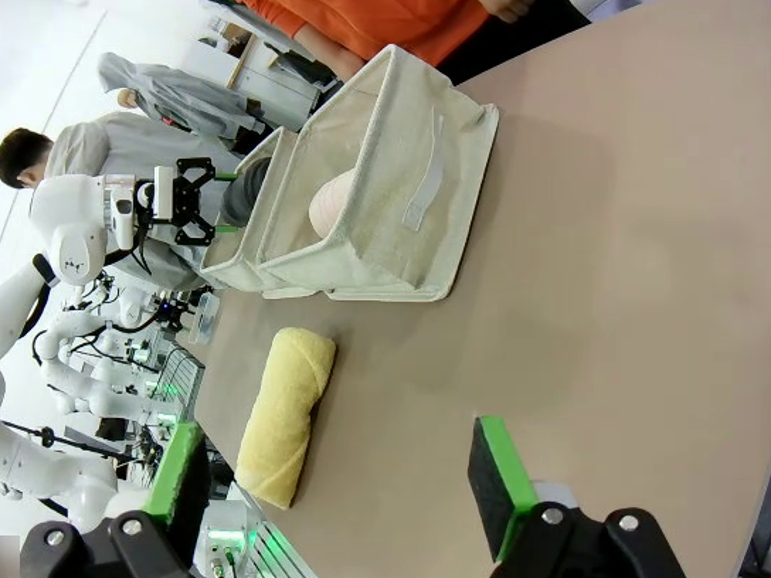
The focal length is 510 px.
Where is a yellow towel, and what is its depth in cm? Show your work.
Position in the image: (301, 356)
Endpoints: (258, 498), (308, 332)
Size in pixels = sqrt((308 - 258)^2 + (498 - 332)^2) = 173 px
Physical size: about 21.1 cm
Depth = focal length * physical size / size in pixels = 510 * 21.1 / 173 = 62.2 cm
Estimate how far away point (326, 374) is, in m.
0.624
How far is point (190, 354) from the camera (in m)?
2.358
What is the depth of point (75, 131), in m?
1.291
